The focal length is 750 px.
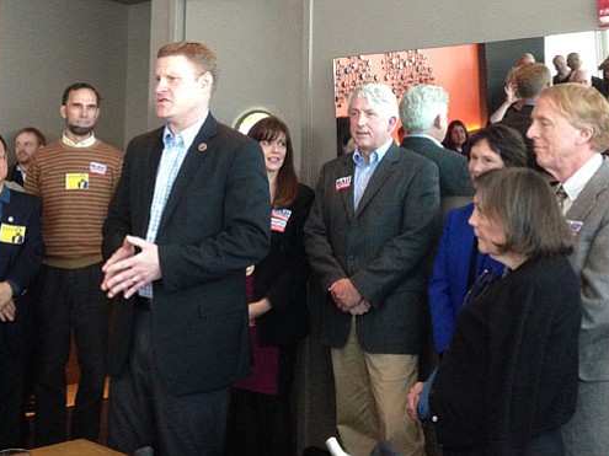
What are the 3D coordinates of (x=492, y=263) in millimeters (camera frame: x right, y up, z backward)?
(661, -125, -2586)

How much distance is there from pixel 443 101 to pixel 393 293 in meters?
0.92

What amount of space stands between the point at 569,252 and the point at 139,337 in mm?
1343

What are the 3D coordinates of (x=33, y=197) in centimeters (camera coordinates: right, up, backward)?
(-132, 15, -371)

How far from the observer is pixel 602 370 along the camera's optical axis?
1958 millimetres

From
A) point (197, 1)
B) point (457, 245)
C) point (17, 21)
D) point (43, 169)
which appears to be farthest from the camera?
point (17, 21)

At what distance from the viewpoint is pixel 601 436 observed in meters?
1.96

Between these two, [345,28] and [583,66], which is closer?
[583,66]

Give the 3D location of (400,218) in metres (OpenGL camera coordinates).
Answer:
(0.40, 0.04, -3.10)

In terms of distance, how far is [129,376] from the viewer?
243 centimetres

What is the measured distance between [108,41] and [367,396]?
4.42 metres

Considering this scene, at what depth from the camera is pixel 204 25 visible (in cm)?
461

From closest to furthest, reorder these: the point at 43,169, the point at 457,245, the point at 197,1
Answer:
the point at 457,245, the point at 43,169, the point at 197,1

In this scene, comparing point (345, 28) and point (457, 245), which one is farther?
point (345, 28)

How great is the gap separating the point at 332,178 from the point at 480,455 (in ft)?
5.66

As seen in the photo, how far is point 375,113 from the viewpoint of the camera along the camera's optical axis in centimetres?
318

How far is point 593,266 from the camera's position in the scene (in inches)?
77.6

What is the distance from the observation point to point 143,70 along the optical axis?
6519mm

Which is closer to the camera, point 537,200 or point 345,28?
point 537,200

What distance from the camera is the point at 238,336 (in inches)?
94.5

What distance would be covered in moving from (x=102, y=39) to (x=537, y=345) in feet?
18.1

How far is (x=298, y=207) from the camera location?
11.6ft

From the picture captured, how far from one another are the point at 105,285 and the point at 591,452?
1.45m
